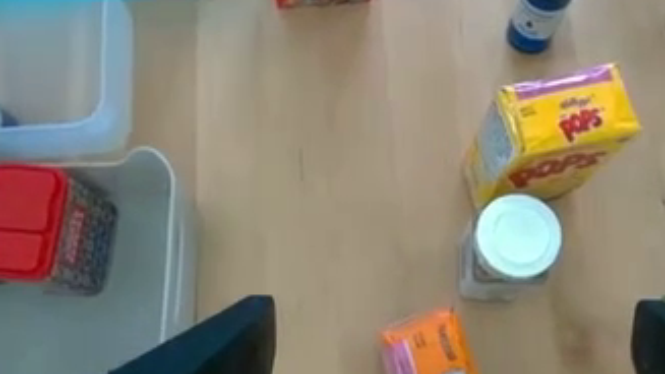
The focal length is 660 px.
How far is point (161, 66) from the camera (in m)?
0.48
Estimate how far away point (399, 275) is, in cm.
44.7
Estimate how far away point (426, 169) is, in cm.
46.6
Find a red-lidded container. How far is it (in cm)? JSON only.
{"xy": [43, 216], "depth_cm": 36.7}
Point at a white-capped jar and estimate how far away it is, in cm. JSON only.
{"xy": [513, 236], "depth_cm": 34.4}
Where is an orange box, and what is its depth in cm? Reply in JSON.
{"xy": [432, 370], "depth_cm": 30.8}
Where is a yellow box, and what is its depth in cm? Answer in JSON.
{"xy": [562, 120], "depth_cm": 34.1}
